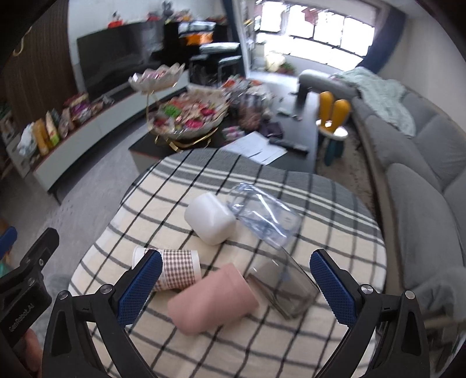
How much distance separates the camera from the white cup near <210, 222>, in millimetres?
Approx. 266 millimetres
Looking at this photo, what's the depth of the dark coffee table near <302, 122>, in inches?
Approx. 31.2 inches
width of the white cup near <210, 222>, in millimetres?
Approx. 82 millimetres
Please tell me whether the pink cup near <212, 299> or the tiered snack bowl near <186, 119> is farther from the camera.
The tiered snack bowl
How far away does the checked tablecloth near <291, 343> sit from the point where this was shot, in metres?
Approx. 0.195 metres
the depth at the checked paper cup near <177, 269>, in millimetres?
Approx. 216 millimetres
